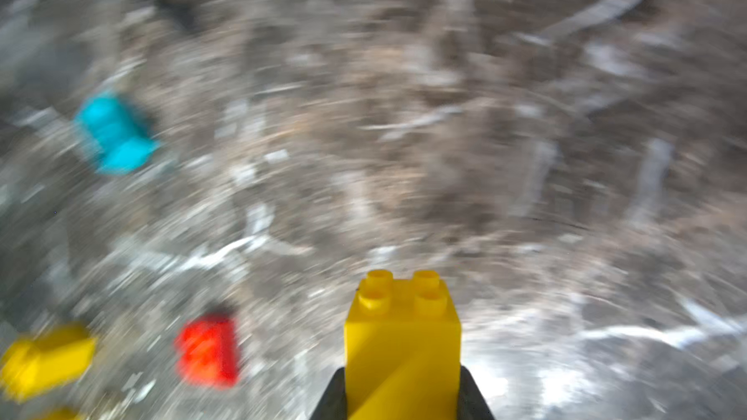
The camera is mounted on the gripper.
| up-down alignment to the yellow lego brick at <402, 322>, tool frame | Up 31 mm. |
